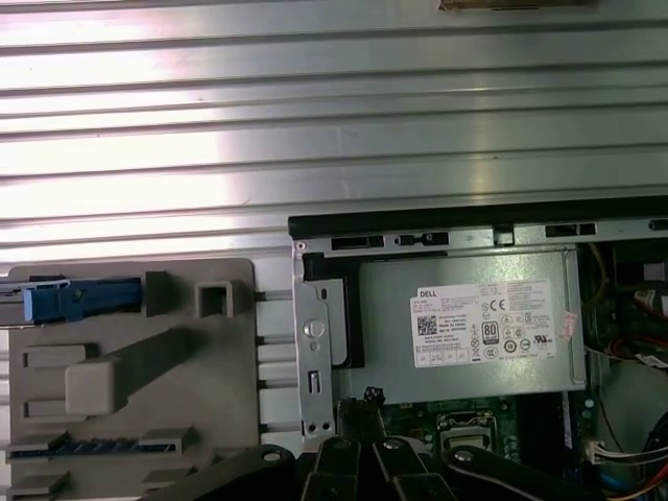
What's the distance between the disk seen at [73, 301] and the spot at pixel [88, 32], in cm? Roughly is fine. I'd say 28 centimeters.
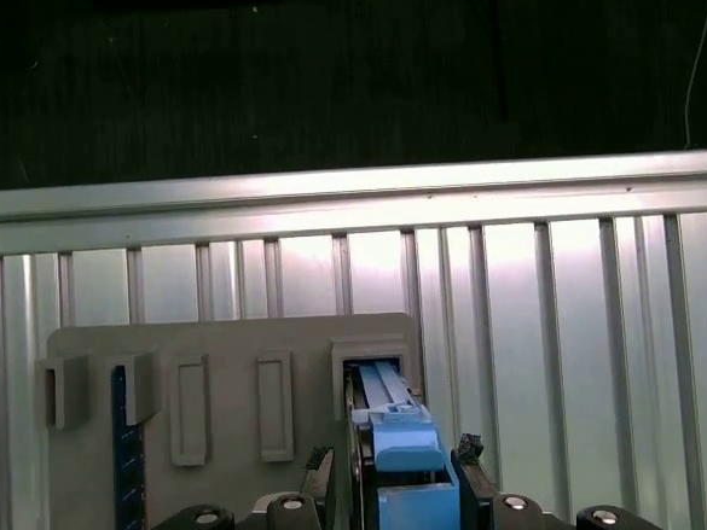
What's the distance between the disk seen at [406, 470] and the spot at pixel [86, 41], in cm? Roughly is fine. I'd say 129 centimeters.
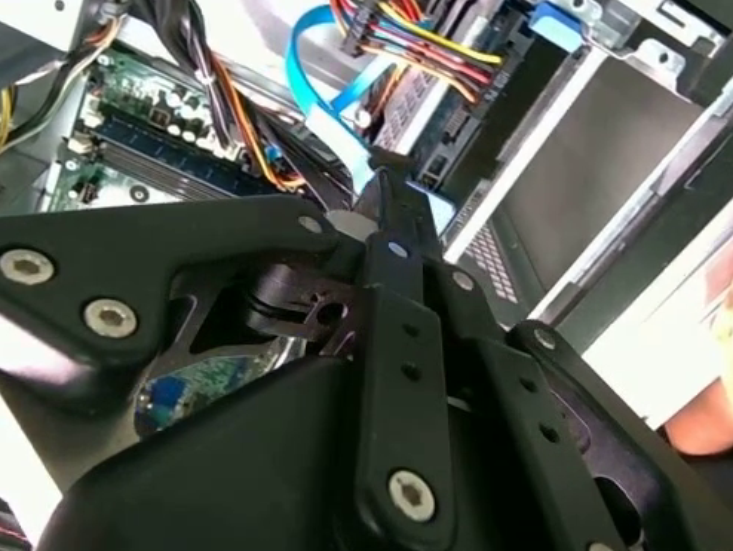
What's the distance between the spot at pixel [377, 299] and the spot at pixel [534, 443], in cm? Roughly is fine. I'd say 3 centimeters.
